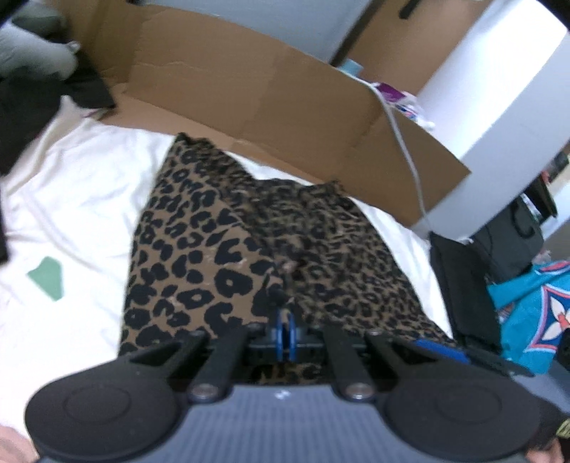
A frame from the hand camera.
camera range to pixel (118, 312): 22 centimetres
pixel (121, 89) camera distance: 39 centimetres
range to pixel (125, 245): 26 centimetres
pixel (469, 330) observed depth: 40 centimetres
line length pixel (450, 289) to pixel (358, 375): 51 centimetres
